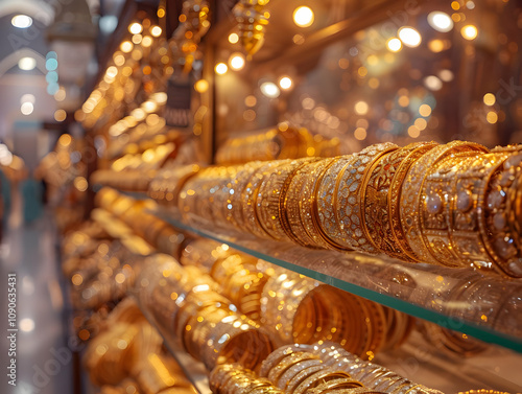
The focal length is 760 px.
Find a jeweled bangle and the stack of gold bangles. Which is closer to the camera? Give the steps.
Jeweled bangle: at (417, 197), depth ≈ 44.2 cm
Stack of gold bangles: at (277, 145), depth ≈ 75.2 cm
Comparison: 44.2 < 75.2
Answer: jeweled bangle
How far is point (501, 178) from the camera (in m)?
0.407
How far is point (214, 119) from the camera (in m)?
0.992
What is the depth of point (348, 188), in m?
0.485
